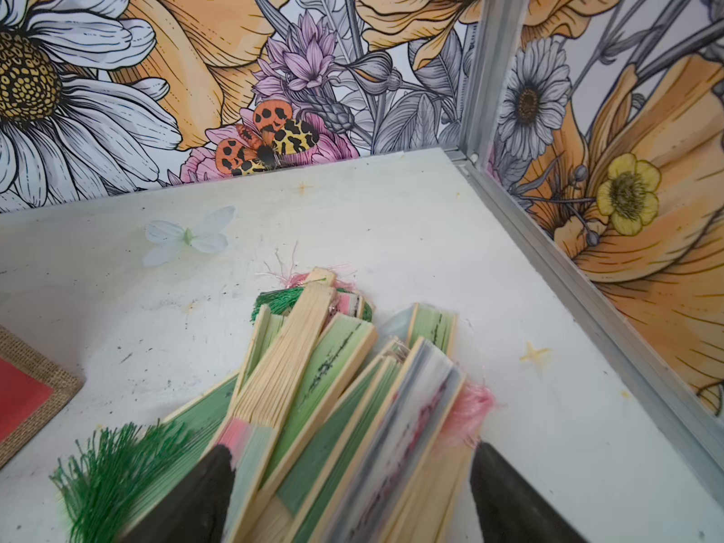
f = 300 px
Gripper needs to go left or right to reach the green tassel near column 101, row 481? left
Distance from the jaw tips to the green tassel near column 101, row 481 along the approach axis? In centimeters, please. 3.0
